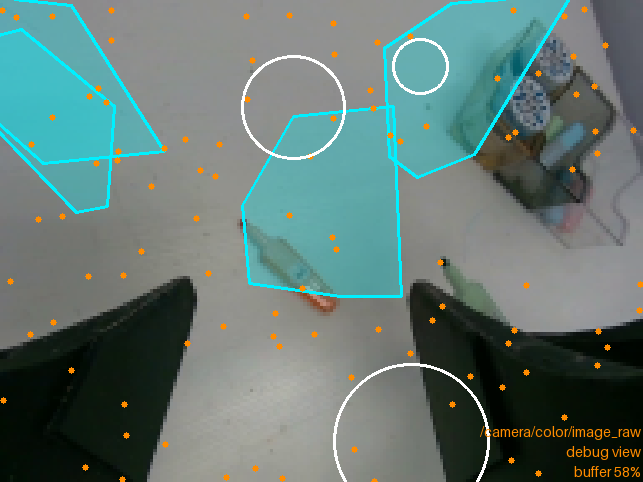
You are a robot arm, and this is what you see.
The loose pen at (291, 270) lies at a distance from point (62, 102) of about 23 cm.
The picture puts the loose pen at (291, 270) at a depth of 35 cm.
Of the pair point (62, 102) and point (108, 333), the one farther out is point (62, 102).
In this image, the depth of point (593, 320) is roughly 52 cm.
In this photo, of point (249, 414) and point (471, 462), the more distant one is point (249, 414).
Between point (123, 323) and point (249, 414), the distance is 26 cm.
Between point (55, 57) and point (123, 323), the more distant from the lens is point (55, 57).
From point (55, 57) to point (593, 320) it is 66 cm.
